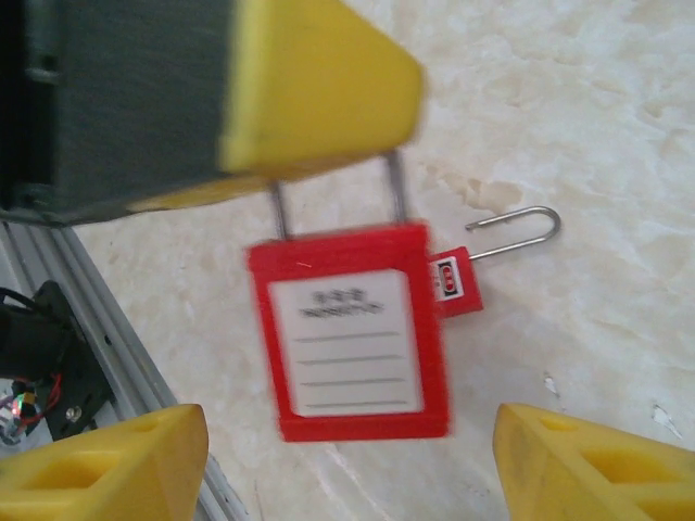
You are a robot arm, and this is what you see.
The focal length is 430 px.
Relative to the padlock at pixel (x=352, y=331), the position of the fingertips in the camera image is lower.
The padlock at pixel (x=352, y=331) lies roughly 2.5 cm from the fingertips.
